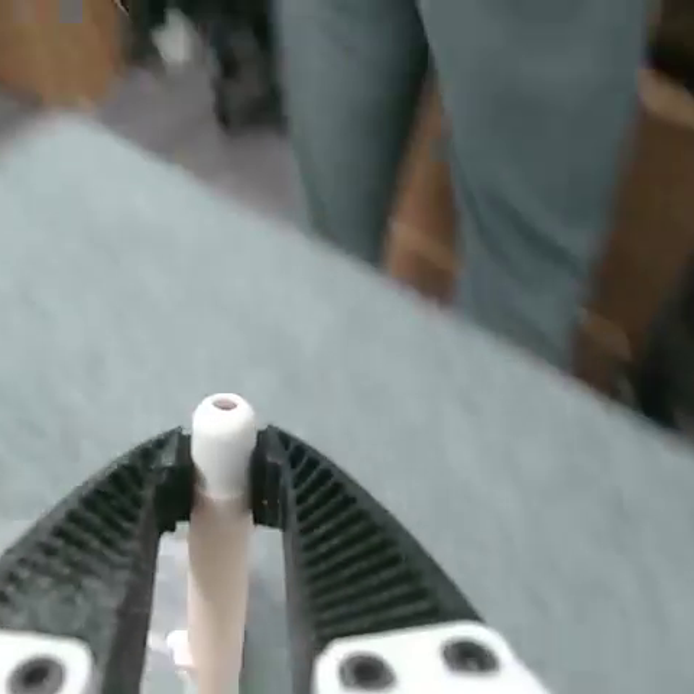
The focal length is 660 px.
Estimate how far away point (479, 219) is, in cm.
69.7
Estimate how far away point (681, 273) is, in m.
0.949
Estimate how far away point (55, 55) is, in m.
1.760
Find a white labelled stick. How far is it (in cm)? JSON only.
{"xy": [224, 430], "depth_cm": 12.4}
